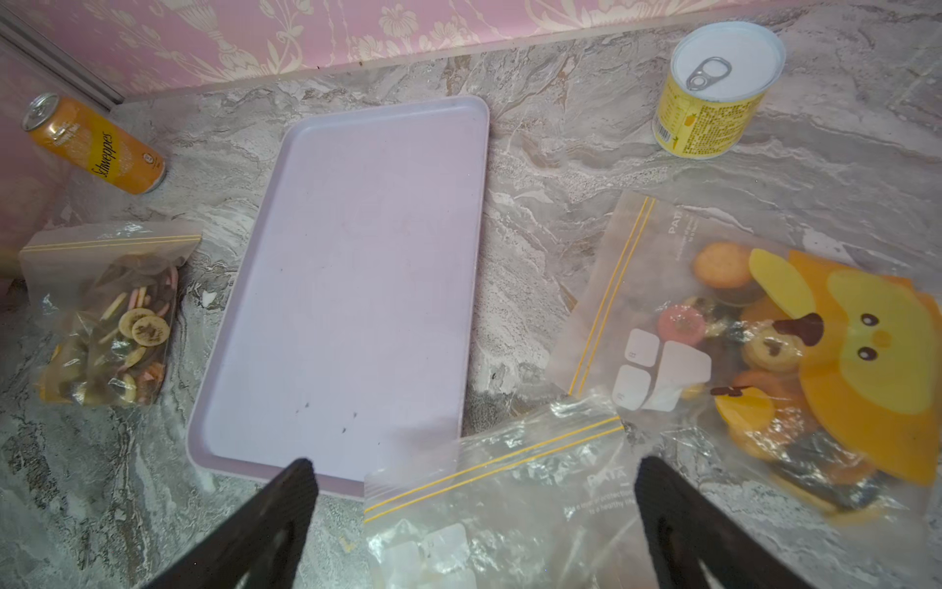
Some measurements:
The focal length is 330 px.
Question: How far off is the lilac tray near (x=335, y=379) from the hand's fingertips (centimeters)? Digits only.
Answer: 24.9

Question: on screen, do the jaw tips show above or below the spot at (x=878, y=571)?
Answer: above

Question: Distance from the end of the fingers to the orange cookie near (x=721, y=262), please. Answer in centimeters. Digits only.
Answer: 25.4

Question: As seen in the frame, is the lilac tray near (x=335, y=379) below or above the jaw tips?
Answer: above

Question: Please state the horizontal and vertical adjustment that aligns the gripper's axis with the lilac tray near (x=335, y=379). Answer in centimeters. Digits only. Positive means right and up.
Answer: -12.9, -12.0

